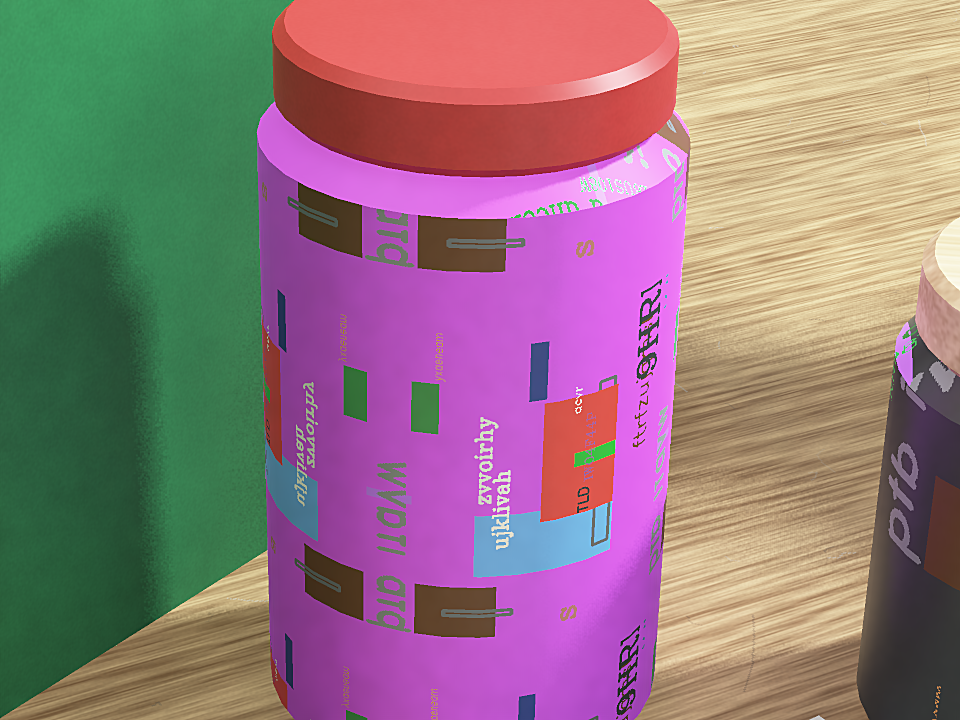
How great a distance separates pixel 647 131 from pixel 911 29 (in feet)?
1.473

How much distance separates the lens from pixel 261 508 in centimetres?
48.4

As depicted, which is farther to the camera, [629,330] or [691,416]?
[691,416]

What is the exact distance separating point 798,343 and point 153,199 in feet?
0.694

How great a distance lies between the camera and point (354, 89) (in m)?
0.361

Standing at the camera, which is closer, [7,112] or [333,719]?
[7,112]

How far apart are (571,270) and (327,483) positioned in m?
0.060

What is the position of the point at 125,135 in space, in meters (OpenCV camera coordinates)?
(-0.064, -0.041, 0.416)

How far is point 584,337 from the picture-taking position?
377 millimetres

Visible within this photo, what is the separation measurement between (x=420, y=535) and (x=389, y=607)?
0.017 meters

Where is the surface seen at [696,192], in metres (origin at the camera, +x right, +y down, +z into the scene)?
(0.063, -0.049, 0.667)

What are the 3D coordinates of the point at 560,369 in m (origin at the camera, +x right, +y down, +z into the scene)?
(0.013, 0.002, 0.377)

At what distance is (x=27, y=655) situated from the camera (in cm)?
43.6

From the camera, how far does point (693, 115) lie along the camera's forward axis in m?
0.721

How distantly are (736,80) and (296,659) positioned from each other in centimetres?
38.0

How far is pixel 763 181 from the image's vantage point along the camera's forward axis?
2.215 ft

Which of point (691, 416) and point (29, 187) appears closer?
point (29, 187)

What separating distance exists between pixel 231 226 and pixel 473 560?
0.096 meters

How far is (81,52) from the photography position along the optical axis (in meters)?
0.400

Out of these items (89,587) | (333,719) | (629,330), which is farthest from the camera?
(89,587)

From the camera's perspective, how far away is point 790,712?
0.442 metres

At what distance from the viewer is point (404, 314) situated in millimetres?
371

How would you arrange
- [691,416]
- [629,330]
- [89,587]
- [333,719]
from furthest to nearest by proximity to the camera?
1. [691,416]
2. [89,587]
3. [333,719]
4. [629,330]
